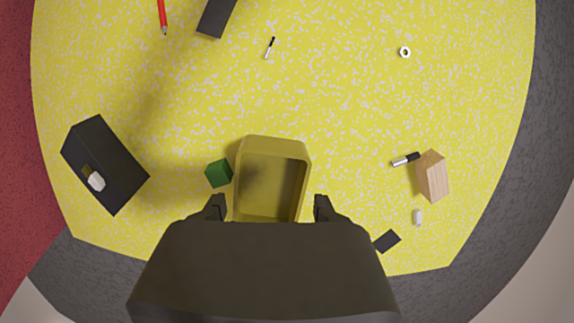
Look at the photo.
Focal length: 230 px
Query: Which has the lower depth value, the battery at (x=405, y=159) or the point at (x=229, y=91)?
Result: the point at (x=229, y=91)
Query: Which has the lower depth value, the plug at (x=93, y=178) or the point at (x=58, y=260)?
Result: the plug at (x=93, y=178)
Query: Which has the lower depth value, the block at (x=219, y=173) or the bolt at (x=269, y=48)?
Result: the bolt
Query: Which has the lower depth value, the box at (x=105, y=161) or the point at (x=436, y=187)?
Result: the box at (x=105, y=161)
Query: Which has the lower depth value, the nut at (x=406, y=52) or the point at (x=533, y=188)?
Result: the nut at (x=406, y=52)
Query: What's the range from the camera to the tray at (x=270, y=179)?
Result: around 28.3 centimeters
